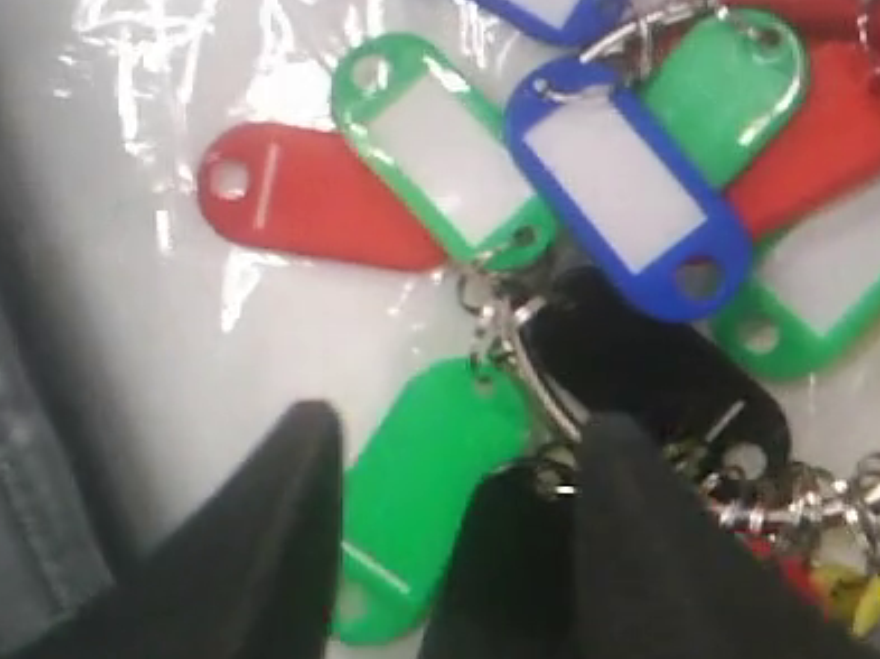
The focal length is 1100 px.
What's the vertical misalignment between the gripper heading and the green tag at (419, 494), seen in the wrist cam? 0.03 meters down
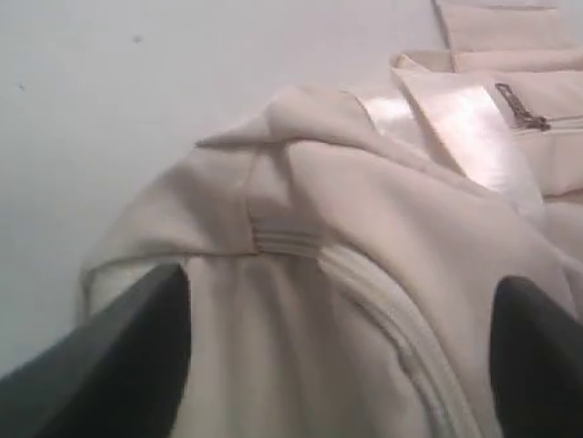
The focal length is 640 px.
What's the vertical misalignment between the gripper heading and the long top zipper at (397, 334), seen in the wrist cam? 0.03 meters down
